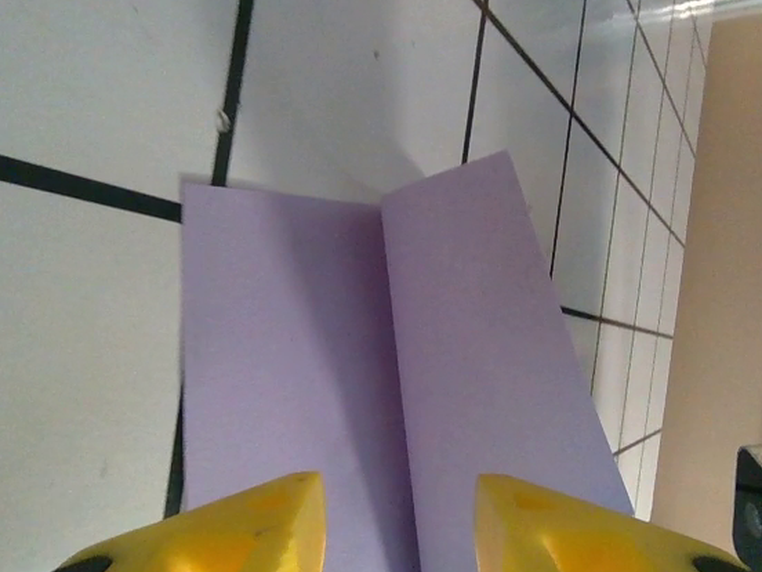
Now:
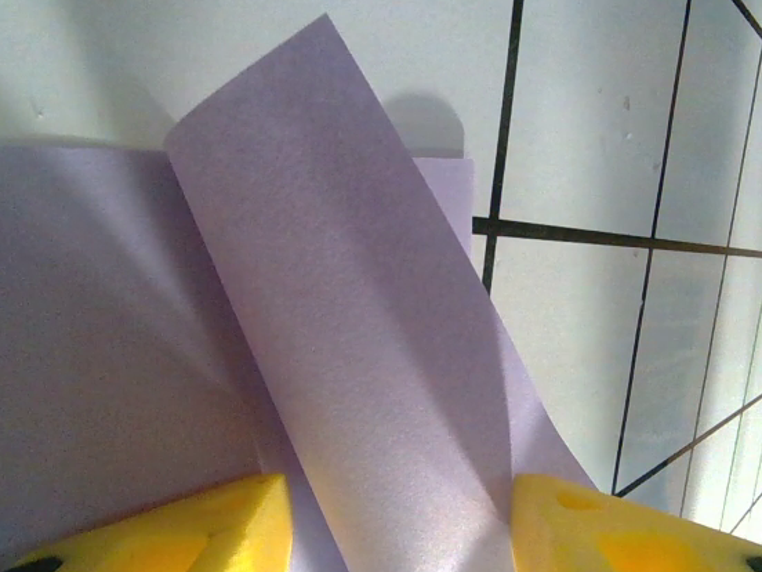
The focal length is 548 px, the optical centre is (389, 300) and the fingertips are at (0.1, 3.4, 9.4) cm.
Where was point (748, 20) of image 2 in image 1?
[607, 156]
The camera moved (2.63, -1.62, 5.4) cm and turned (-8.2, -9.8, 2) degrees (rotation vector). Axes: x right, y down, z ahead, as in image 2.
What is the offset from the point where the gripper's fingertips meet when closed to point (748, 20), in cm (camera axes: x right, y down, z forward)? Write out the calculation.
In image 1: (607, 156)
Lens distortion: small, but the point shifts too little to triangulate reliably
Estimated depth ≈ 23.3 cm
Right of the camera ≈ 15.5 cm
Down from the camera ≈ -12.1 cm
From the fingertips = (right, down, depth) - fingertips = (15.5, -12.1, 23.3) - (0.1, 3.4, 9.4) = (15.4, -15.5, 13.9) cm
Is that point where the fingertips would close? no
